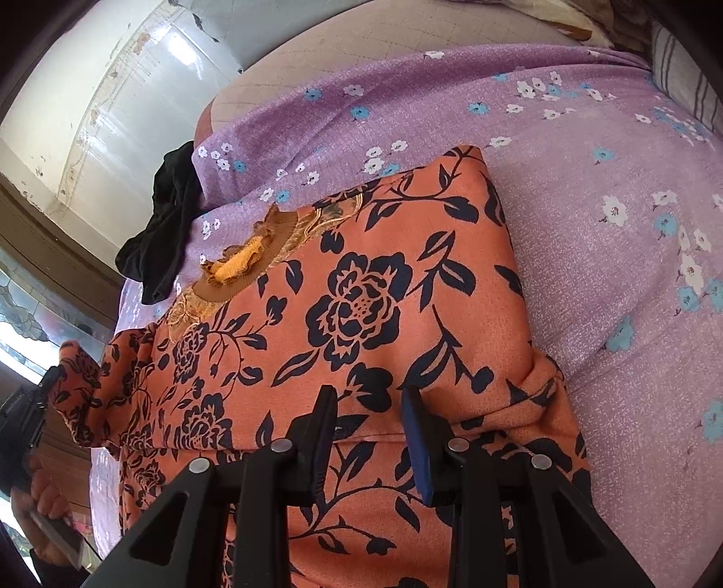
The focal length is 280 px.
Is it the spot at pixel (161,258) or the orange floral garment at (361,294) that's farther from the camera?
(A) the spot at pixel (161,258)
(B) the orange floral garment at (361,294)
(A)
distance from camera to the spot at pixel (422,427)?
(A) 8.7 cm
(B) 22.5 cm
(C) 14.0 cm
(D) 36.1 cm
(A)
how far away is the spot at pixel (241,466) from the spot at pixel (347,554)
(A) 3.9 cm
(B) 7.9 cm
(B)
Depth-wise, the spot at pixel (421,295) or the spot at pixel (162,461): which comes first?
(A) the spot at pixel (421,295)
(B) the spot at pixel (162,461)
(A)
